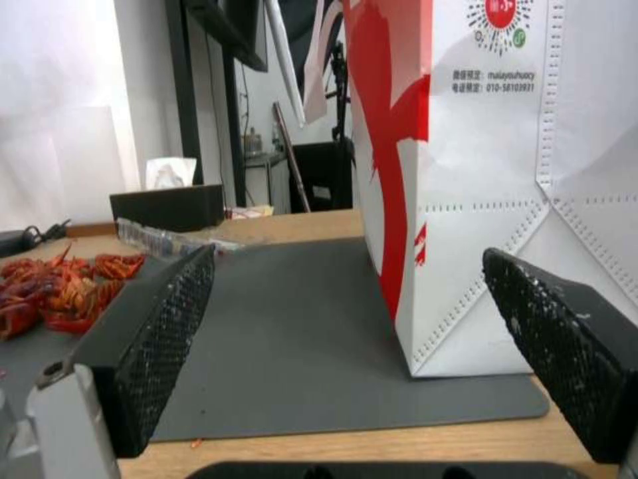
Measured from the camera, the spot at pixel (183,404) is 9.3 in away.
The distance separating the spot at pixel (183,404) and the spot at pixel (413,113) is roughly 8.9 in.
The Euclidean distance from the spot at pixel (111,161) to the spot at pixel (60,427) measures 34.5 in.
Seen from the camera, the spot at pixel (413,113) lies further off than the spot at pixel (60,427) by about 5.9 in.
